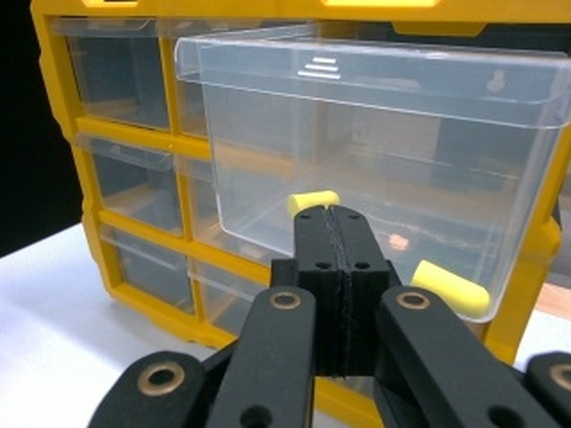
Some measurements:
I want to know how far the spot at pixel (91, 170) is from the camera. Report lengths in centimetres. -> 37 cm.
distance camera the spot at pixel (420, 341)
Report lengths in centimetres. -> 6 cm.
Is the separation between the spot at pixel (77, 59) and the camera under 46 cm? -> Yes.
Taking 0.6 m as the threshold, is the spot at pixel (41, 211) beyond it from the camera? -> Yes.
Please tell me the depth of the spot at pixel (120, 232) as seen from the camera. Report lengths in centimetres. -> 38 cm.
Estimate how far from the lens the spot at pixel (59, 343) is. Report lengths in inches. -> 16 in.
